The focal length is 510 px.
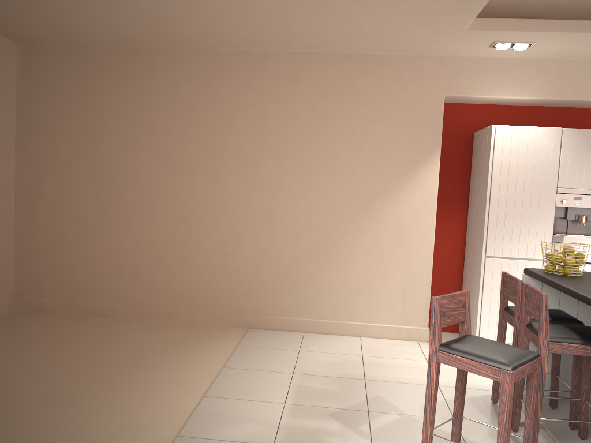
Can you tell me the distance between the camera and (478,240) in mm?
5214

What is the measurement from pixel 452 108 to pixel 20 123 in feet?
15.8

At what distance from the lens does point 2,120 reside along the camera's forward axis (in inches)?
218

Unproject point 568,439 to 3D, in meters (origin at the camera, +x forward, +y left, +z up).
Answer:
(3.41, -1.82, -1.47)

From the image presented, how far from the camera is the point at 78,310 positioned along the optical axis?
228 inches

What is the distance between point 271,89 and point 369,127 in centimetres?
111

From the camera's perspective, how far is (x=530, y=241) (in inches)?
197

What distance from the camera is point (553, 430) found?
3.53m

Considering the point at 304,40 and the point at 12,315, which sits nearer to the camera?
the point at 304,40

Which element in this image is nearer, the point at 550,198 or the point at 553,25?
the point at 553,25

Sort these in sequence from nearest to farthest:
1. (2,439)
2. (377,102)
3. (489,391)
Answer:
(2,439) → (489,391) → (377,102)

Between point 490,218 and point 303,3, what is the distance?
8.86 feet

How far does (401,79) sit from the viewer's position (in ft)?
17.4

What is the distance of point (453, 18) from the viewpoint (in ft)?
13.6

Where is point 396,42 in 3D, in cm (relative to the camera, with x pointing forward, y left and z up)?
(492, -97, 169)

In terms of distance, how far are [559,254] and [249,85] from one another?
3411mm

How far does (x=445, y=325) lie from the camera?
2.89 m

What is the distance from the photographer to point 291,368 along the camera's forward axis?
4.44 meters

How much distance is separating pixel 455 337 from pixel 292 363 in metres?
2.09

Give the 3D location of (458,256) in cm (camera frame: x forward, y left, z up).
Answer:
(580, -185, -44)

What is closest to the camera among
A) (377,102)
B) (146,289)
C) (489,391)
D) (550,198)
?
(489,391)

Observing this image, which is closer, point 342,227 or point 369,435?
point 369,435

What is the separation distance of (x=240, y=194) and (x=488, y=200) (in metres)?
2.55
